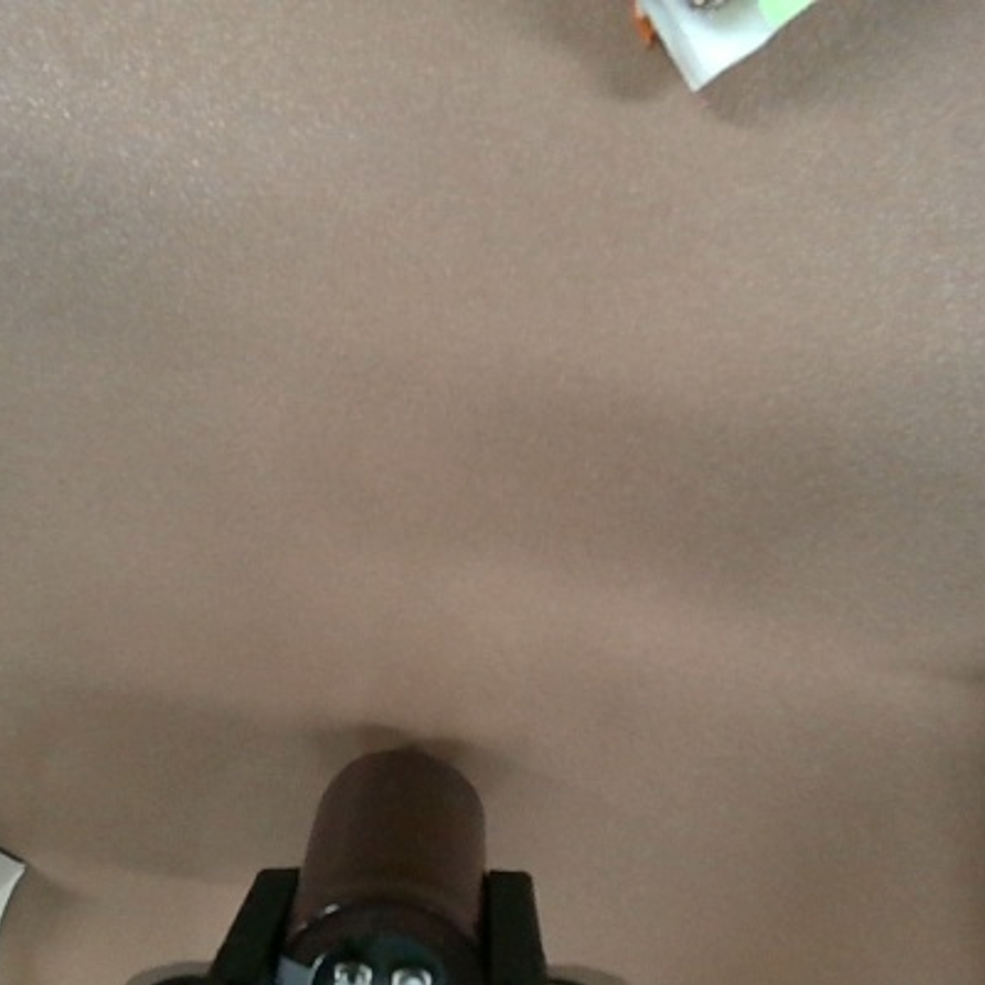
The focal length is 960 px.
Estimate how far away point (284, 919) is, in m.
0.14
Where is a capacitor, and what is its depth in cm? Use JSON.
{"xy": [380, 959], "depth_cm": 12.9}
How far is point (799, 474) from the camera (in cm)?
15.4
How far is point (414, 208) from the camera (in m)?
0.14
